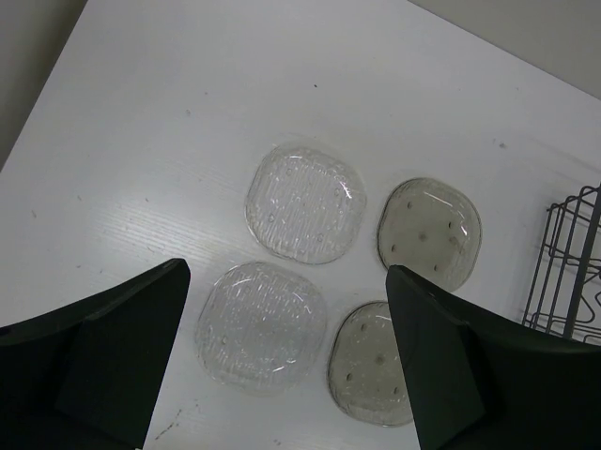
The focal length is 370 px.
**Question:** Is the spot at (x=201, y=180) less than 0.3 m out from the lens?
a. No b. Yes
**Answer:** a. No

**Question:** does the spot at (x=67, y=381) sit closer to the lens than the spot at (x=271, y=16) does
a. No b. Yes
**Answer:** b. Yes

**Question:** Tell me if the spot at (x=565, y=172) is nearer to the camera than 1 m.
a. No b. Yes
**Answer:** b. Yes

**Question:** Based on this photo, what's the distance between the spot at (x=67, y=381) and the spot at (x=201, y=180)?
a. 0.998 m b. 0.614 m c. 0.233 m d. 0.378 m
**Answer:** d. 0.378 m

**Question:** How far is the spot at (x=57, y=86) away from the spot at (x=345, y=219)?
a. 0.368 m b. 0.520 m c. 0.261 m
**Answer:** a. 0.368 m

**Question:** How far does the camera sit from the spot at (x=57, y=86)?
a. 0.278 m b. 0.414 m
**Answer:** b. 0.414 m

